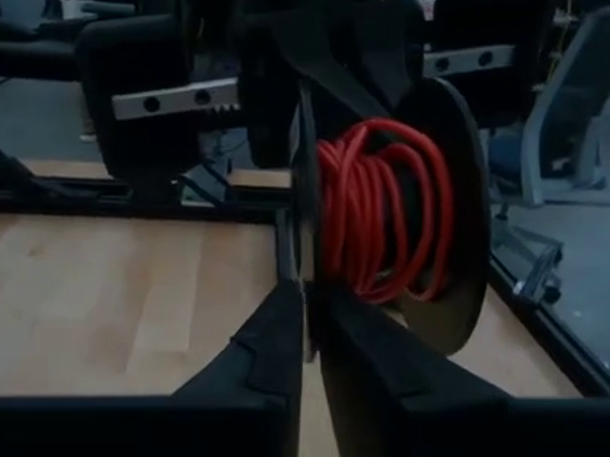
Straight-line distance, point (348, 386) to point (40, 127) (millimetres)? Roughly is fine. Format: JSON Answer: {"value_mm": 3593}
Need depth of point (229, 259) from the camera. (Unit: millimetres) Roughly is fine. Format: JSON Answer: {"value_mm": 489}
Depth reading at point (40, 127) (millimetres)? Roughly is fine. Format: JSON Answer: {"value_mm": 3081}
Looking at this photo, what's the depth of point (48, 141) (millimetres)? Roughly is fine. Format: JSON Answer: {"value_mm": 2854}
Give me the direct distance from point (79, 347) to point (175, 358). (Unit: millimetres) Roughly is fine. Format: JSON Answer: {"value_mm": 75}
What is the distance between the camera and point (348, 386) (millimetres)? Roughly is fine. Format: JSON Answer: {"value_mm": 80}
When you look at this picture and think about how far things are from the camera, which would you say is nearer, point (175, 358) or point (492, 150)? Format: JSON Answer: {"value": "point (175, 358)"}
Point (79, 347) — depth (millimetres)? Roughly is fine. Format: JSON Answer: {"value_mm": 350}
